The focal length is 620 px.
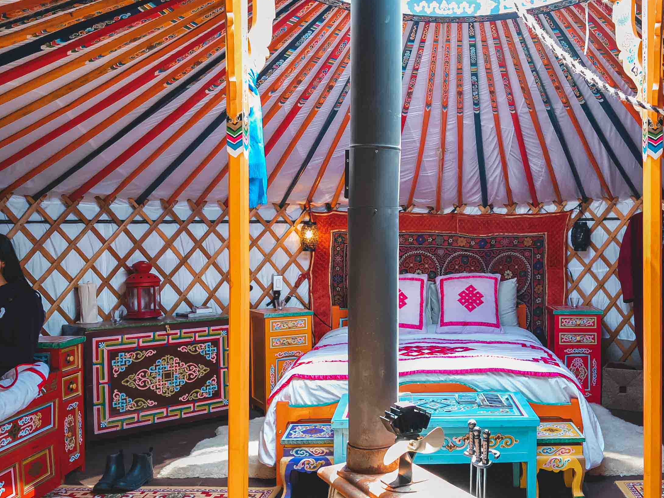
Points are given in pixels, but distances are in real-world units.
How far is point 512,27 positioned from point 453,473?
7.44 ft

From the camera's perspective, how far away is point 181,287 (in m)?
4.97

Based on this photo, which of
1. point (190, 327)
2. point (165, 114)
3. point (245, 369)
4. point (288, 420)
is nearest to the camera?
point (245, 369)

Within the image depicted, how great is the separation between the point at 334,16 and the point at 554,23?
1.03 m

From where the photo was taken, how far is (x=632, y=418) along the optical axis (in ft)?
13.3

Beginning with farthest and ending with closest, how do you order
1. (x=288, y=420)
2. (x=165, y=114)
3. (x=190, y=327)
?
(x=190, y=327) → (x=165, y=114) → (x=288, y=420)

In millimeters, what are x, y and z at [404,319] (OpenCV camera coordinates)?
(581, 543, 4717)

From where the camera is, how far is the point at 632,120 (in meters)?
3.62

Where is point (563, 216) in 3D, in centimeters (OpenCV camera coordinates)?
(193, -27, 487)

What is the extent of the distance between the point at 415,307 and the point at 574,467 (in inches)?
82.5

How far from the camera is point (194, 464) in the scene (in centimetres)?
362

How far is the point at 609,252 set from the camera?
4699 mm

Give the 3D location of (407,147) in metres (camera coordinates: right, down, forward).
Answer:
(0.56, -0.73, 4.40)

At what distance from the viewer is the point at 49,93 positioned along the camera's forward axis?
3255 mm

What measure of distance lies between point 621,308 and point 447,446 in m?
2.65

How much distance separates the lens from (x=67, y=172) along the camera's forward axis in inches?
170

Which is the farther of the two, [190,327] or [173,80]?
[190,327]

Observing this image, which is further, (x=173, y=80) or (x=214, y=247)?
(x=214, y=247)

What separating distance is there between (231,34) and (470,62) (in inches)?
59.7

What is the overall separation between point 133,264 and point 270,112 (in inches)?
65.7

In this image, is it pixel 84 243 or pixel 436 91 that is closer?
pixel 436 91

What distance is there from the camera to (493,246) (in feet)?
16.6

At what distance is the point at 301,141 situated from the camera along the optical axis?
14.5 feet
